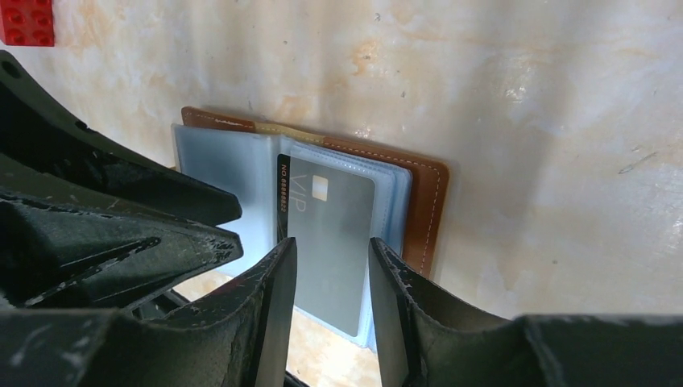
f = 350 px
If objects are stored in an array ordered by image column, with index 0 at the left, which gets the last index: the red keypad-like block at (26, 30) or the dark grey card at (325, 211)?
the dark grey card

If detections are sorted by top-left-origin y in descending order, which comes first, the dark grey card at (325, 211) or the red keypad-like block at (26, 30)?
the dark grey card

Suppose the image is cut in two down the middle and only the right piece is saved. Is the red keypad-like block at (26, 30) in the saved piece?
no

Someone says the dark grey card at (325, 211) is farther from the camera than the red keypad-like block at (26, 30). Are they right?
no

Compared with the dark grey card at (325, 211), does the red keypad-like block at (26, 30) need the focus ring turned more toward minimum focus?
no

